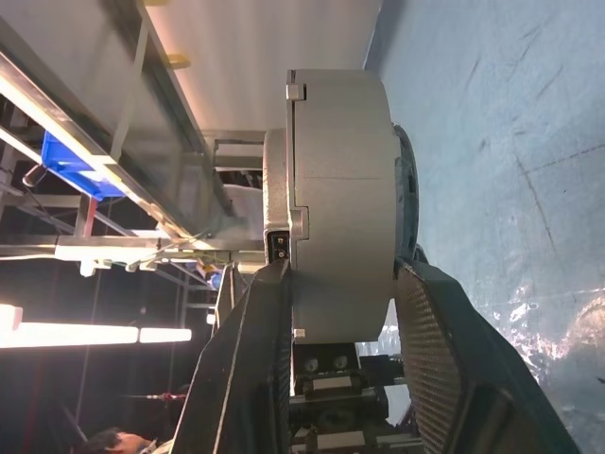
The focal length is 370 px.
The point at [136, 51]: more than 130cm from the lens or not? nope
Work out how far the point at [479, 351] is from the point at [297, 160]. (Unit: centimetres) A string stretched from the point at [479, 351] to the point at [297, 160] would measure 5.7cm.
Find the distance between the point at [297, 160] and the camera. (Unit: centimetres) The distance from the camera to the point at [297, 160] comes out to 9.2cm.
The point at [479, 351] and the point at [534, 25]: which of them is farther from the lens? Of the point at [479, 351] and the point at [534, 25], the one with the larger depth is the point at [534, 25].
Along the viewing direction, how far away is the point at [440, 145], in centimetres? The depth of the point at [440, 145] is 34.8cm.
